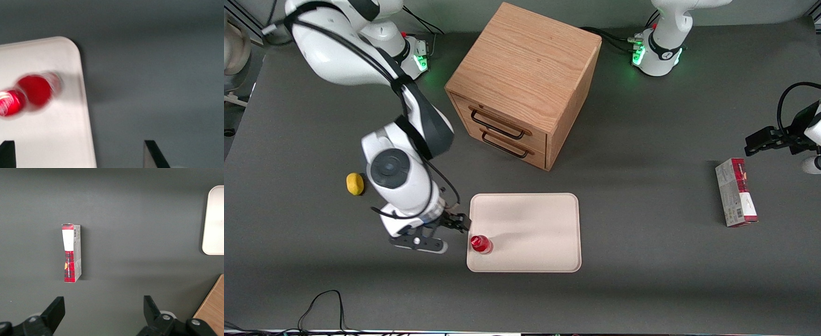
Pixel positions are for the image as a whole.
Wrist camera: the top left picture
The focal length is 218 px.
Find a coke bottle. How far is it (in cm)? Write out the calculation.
Location: (29, 93)
Opposite edges: (22, 77), (32, 110)
Size in the image = sqrt((32 - 22)^2 + (110 - 77)^2) = 34 px
Actual size ≈ 4.4 cm
Distance from the camera = focal length * actual size / size in the image = 218 * 4.4 / 34 = 28.2 cm
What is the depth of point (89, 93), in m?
0.388
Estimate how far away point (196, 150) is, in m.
0.388
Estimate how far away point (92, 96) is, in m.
0.388
